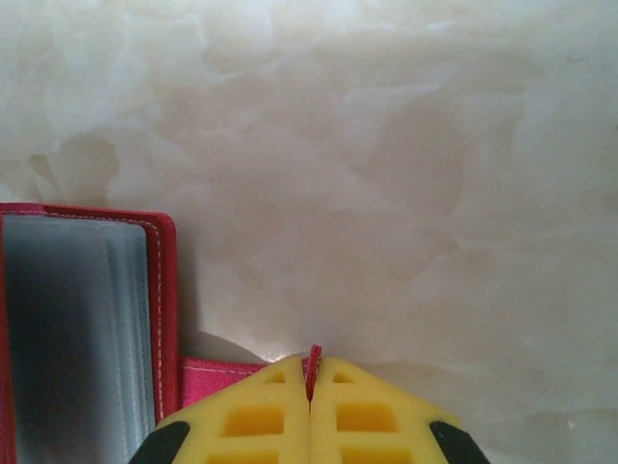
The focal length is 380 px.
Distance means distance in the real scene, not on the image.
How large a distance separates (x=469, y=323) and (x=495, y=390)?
16 millimetres

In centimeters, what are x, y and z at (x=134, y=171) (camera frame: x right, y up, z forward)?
(-5.2, 1.9, 11.3)

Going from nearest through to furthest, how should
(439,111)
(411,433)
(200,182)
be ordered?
(411,433) < (439,111) < (200,182)

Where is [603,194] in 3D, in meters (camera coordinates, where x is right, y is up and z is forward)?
(0.058, 0.008, 0.073)

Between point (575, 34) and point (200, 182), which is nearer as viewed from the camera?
point (575, 34)

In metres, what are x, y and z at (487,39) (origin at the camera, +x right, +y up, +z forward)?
(0.036, 0.040, 0.077)

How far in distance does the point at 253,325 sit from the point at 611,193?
87mm

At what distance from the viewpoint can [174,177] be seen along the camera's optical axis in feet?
0.35

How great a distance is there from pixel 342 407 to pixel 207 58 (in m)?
0.09

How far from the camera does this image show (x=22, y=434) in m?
0.10

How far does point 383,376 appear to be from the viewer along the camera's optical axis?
0.09 meters

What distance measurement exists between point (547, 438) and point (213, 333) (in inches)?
3.40

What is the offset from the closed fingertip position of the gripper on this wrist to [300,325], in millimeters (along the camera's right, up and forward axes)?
(-3, 12, 7)

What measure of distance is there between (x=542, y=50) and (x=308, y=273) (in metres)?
0.07

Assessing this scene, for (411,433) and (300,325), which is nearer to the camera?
(411,433)

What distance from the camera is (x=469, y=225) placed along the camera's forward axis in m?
0.08

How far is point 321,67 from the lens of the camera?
0.09m

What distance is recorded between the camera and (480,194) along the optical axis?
8.1 cm

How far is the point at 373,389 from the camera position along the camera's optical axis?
0.244 ft

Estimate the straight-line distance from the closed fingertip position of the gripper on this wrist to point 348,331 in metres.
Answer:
0.01

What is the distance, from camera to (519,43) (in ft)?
0.25

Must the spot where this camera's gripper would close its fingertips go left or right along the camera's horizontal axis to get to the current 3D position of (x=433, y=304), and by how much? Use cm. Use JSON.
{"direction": "right", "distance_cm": 2.8}

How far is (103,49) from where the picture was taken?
0.11 metres

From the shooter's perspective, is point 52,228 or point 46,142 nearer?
point 52,228

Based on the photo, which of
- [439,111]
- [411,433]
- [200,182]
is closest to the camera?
[411,433]

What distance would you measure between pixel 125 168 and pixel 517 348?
115mm

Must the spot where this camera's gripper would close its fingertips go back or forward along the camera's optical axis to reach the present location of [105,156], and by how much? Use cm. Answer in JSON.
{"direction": "forward", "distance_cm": 2.2}
